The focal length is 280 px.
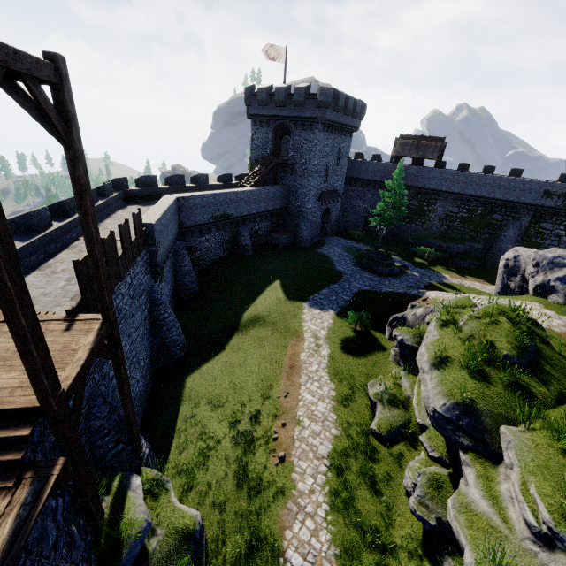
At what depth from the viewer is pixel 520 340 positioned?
34.9ft

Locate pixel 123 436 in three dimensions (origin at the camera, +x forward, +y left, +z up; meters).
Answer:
(10.12, 5.71, -5.49)

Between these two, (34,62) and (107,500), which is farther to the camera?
(107,500)

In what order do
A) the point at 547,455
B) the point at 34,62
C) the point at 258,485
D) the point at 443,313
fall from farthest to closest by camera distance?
the point at 443,313 → the point at 258,485 → the point at 547,455 → the point at 34,62

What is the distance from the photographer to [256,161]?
36938mm

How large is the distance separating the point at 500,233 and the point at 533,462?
37489 millimetres

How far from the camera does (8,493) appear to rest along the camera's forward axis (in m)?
4.67

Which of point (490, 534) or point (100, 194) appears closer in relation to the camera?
point (490, 534)

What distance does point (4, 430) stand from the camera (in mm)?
5125

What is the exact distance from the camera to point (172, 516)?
9141 mm

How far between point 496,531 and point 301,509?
5631mm

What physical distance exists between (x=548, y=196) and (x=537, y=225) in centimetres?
336

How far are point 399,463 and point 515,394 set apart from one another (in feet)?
16.7

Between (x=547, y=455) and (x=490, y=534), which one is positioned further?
(x=547, y=455)

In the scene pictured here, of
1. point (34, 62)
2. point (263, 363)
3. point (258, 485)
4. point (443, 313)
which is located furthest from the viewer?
point (263, 363)

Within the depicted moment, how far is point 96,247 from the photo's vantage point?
7012mm

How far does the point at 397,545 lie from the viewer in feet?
28.5

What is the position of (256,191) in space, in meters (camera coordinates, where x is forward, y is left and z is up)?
(30.41, 2.90, 9.83)

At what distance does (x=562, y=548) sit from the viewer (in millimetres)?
5836

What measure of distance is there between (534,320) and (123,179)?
2822 cm

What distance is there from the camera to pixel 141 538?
7.49 metres

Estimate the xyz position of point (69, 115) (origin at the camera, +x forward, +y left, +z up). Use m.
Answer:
(5.78, 4.36, 3.42)

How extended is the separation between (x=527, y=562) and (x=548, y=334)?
1131cm
